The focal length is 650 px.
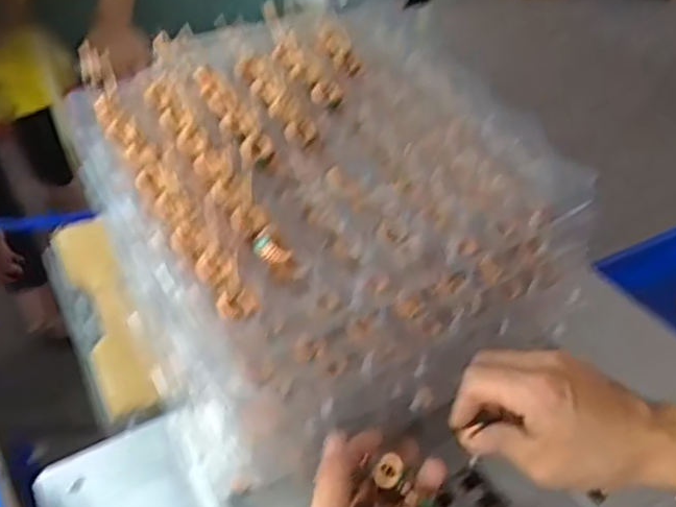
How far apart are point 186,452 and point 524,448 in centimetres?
24.7

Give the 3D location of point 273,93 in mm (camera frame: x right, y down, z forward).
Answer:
(-48, -124, 513)

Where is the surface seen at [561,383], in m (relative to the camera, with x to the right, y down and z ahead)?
(0.129, 0.075, 0.363)

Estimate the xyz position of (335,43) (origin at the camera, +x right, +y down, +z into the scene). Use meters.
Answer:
(-0.001, -0.176, 0.554)

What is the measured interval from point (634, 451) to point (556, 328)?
0.182 m

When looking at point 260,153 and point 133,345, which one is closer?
point 260,153

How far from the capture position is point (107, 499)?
46.2cm

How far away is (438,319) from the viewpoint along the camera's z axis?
0.448 metres

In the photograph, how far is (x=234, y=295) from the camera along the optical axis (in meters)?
0.373

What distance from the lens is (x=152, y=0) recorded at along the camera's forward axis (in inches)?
62.75

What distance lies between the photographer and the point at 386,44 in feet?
4.651

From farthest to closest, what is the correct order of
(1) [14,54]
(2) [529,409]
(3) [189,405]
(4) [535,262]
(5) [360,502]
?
1. (1) [14,54]
2. (3) [189,405]
3. (4) [535,262]
4. (5) [360,502]
5. (2) [529,409]

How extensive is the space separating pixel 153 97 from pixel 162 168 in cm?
9.2

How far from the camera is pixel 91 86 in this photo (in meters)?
0.516

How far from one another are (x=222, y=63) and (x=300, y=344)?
0.255 metres

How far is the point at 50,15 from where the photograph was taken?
137.1 cm

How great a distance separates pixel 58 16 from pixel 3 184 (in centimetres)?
36.3

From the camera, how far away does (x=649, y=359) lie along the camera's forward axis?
21.87 inches

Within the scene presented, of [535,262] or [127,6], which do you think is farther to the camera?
[127,6]

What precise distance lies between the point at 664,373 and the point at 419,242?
0.283 m

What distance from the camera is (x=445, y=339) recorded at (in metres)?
0.430

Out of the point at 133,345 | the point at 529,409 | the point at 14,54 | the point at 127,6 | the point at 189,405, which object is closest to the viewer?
the point at 529,409

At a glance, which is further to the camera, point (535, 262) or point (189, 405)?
point (189, 405)
